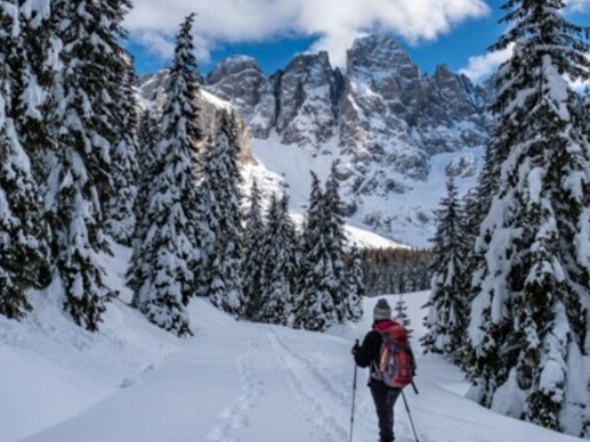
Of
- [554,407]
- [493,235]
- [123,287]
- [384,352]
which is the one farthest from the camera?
[123,287]

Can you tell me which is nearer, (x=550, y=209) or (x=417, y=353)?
(x=550, y=209)

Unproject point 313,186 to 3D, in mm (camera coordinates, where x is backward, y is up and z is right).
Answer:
(-49423, 3263, 1703)

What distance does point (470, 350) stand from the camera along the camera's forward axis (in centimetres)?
1420

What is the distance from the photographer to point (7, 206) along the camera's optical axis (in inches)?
422

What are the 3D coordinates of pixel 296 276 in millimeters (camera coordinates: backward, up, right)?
(-56901, -6042, 106)

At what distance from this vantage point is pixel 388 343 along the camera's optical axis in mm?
7096

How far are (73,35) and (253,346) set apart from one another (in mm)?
13852

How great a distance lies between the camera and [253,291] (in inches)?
2336

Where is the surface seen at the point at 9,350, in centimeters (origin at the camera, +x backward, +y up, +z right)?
(-924, -232, -511)

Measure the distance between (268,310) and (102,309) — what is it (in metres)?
37.5

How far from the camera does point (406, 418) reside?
31.9ft

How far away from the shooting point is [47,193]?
1641 centimetres

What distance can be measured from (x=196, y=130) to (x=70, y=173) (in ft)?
34.2

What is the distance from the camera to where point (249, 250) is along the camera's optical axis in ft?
190

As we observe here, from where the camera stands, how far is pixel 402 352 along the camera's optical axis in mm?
7030

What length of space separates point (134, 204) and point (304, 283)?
16.9 meters

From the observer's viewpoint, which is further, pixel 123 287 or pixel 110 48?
pixel 123 287

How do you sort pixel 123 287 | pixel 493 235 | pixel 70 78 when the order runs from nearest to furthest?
pixel 493 235 < pixel 70 78 < pixel 123 287

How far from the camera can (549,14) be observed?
13.7 m

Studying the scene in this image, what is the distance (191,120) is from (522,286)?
18.5 metres

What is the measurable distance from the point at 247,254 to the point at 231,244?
13.6 metres
